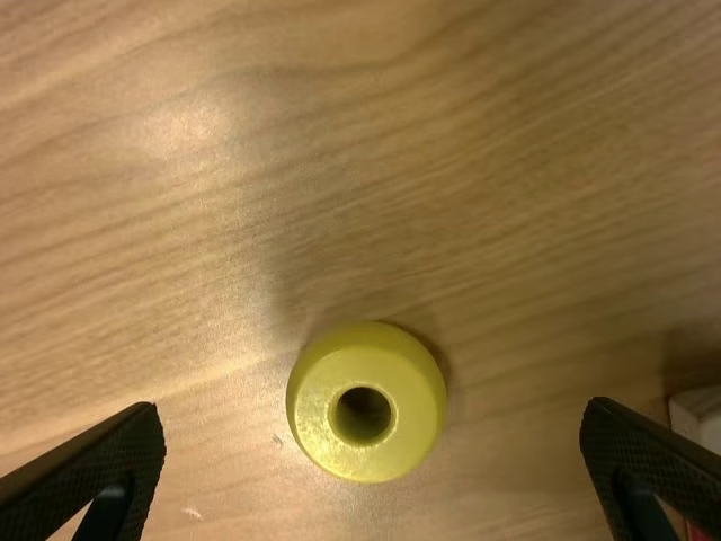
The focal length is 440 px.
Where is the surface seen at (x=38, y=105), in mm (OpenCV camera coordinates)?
(-103, -52, 138)

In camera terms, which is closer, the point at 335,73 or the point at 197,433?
the point at 335,73

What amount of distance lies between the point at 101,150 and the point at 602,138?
156mm

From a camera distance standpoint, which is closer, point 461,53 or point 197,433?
point 461,53

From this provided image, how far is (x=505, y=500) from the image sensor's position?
150 millimetres

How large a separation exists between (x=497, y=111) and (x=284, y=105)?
0.064 m

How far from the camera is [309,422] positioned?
128 mm

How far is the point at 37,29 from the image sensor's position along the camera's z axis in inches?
5.31

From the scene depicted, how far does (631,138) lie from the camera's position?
131mm

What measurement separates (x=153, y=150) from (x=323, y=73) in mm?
59

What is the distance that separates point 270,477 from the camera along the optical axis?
0.503ft

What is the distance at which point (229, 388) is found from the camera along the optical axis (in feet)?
0.491

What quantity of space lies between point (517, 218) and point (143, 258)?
121 mm

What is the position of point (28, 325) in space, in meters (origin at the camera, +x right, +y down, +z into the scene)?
(-0.116, 0.020, 0.150)

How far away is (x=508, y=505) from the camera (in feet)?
0.493

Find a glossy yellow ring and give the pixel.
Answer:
(366,458)

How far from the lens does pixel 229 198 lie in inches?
5.51
